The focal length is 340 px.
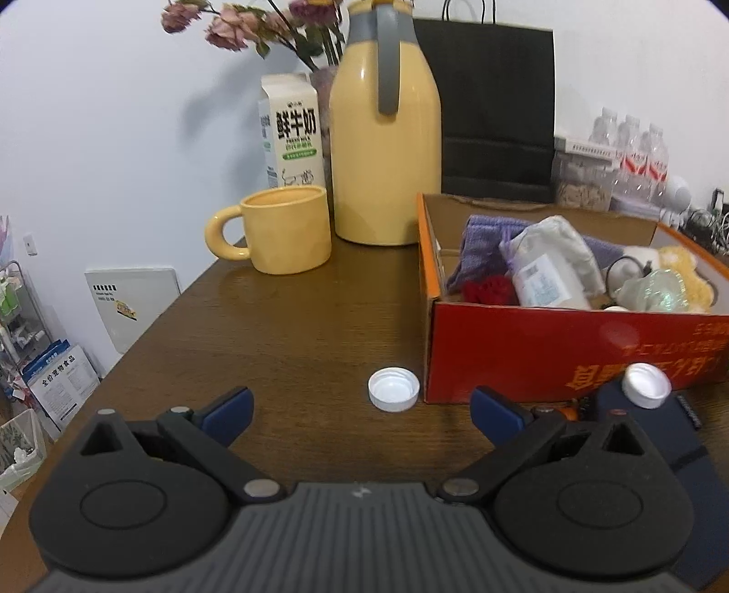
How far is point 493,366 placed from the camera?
0.550ft

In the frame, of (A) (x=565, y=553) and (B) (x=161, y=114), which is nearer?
(A) (x=565, y=553)

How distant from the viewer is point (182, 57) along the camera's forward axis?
0.50m

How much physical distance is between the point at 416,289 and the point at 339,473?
19.2 centimetres

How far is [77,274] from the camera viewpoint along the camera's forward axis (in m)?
0.84

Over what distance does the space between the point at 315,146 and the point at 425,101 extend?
0.18m

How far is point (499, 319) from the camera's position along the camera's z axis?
0.496 feet

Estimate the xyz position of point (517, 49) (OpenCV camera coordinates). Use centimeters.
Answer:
(22.8, -37.4, 35.5)

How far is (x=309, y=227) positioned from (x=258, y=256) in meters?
0.06

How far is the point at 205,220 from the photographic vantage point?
2.274ft

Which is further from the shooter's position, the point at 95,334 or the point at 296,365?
the point at 95,334

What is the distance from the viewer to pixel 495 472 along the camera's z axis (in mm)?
64

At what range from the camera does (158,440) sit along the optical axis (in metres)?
0.08

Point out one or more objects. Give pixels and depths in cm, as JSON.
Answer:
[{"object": "brown wooden table", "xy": [291, 329], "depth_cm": 26.4}, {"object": "red cardboard box", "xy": [547, 351], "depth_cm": 15.7}, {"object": "small white plastic bottle cap", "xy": [394, 389], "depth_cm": 19.1}, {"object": "yellow ceramic mug", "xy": [284, 230], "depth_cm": 32.3}]

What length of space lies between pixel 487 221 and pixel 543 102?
1.115ft

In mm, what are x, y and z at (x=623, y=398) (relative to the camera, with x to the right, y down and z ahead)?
(142, 51, 139)

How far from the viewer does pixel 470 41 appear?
1.216ft

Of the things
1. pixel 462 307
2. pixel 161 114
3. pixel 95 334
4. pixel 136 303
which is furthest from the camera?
pixel 95 334
